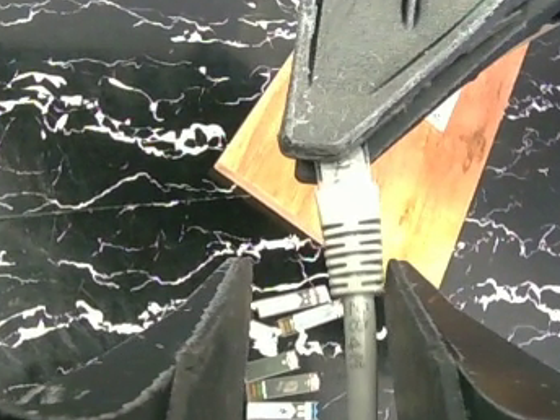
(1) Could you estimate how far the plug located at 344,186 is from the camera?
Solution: approximately 13cm
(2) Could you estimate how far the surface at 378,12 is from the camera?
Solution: approximately 13cm
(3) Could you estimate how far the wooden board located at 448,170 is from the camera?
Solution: approximately 61cm
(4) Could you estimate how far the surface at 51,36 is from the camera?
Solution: approximately 49cm
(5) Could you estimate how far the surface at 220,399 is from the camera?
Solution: approximately 11cm
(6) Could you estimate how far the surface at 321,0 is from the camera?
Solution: approximately 13cm
